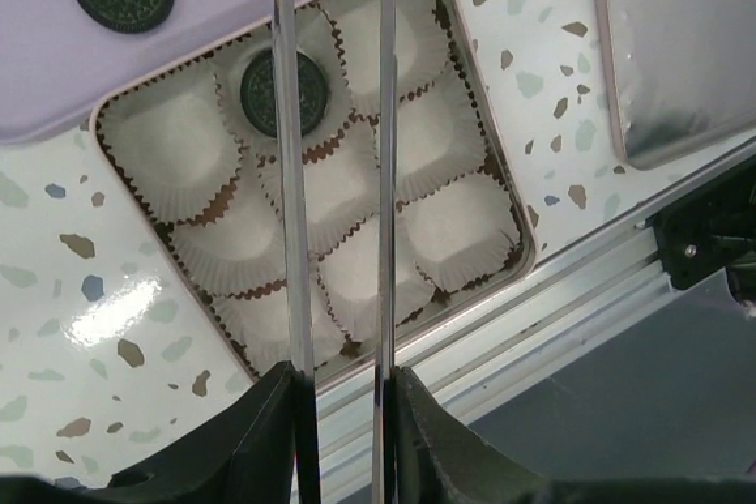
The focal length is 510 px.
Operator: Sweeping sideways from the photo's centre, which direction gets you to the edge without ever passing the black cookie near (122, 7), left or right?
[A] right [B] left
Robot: A
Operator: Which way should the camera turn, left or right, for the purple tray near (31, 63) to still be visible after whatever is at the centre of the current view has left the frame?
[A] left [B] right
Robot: A
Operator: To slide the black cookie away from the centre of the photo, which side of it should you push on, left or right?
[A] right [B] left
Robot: A
